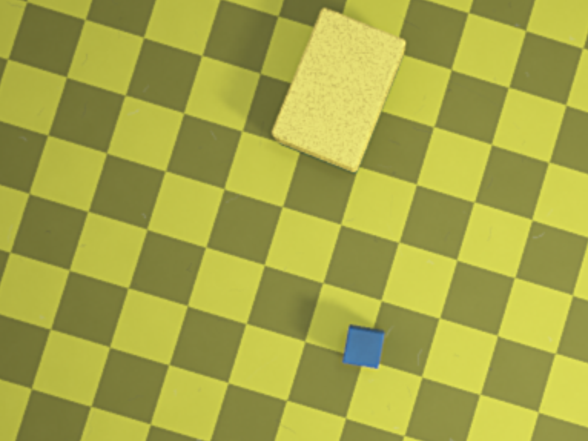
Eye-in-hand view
Query: Now find how far the sponge at (338,91) is from the cube at (363,346). Measure in m. Round it.
Result: 0.19 m.
Query: please estimate depth for the sponge at (338,91)
Measure in m. Round it.
Result: 0.45 m.
Query: How far is the surface at (393,146) from me, looking through this camera in m? Round it.
Result: 0.47 m.
Query: Say the depth of the surface at (399,8). Measure in m. Round it.
Result: 0.48 m.
Query: At what distance from the camera does the cube at (363,346) appear in m? Round it.
Result: 0.44 m.
